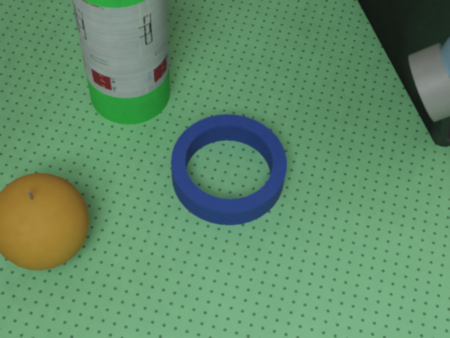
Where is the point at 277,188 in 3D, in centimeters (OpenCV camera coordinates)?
(4.4, 1.6, 63.1)

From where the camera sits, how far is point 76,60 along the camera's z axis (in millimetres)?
730

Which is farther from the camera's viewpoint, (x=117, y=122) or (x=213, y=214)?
(x=117, y=122)

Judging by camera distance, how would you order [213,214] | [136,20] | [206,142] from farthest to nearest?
[206,142], [213,214], [136,20]

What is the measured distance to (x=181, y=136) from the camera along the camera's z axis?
65.6 cm

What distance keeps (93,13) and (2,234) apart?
0.599ft

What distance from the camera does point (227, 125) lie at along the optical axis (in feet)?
2.181

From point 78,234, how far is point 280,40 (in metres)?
0.305

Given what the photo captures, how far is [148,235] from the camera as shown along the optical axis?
62.9 centimetres

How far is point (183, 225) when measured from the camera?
25.02 inches

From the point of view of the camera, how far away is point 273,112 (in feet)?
2.309

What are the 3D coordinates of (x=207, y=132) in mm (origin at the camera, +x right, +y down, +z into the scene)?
(-16, -32, 665)

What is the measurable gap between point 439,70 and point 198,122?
385 mm

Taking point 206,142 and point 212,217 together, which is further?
point 206,142

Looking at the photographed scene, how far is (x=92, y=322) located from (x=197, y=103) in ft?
0.763

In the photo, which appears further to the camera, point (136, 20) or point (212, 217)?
point (212, 217)

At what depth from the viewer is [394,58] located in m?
0.726

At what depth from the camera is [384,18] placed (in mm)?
710

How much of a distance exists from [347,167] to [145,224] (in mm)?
189

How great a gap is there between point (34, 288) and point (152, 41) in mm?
222

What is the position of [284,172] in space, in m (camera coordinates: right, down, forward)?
(0.051, 0.003, 0.639)

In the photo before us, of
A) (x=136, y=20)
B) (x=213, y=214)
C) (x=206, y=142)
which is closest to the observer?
(x=136, y=20)

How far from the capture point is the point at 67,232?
1.858 feet
